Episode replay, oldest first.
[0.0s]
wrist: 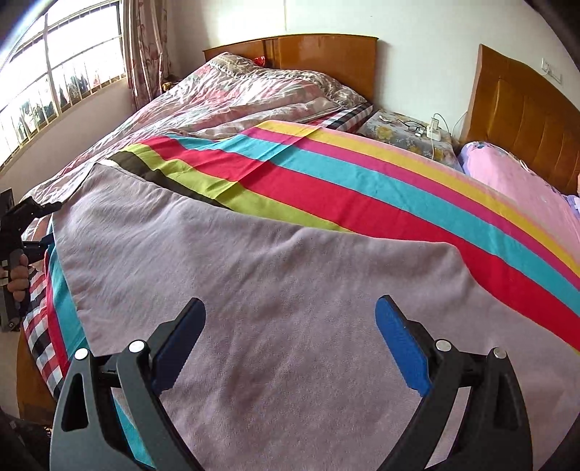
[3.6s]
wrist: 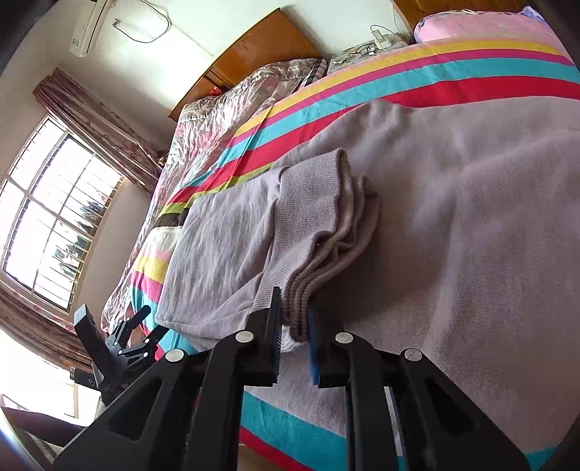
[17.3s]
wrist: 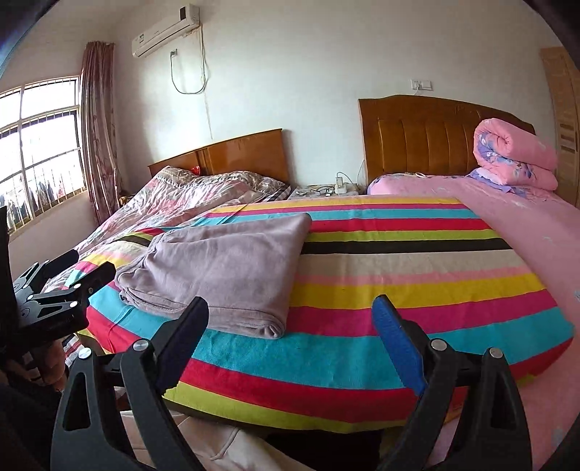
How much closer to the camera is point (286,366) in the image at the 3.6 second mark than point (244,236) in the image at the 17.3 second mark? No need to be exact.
212 mm
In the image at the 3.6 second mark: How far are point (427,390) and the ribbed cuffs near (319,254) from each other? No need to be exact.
95 mm
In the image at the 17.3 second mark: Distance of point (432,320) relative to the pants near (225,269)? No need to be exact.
272 mm
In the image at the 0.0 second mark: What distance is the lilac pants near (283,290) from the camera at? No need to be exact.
188 mm
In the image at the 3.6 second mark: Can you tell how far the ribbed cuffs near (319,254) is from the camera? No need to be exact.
131 mm
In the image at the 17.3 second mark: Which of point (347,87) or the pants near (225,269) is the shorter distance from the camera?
the pants near (225,269)
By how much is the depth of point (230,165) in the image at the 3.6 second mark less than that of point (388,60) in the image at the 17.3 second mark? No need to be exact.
778 mm
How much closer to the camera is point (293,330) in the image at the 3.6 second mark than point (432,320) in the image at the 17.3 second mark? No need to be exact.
96 mm
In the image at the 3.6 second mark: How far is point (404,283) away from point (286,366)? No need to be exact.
101 mm
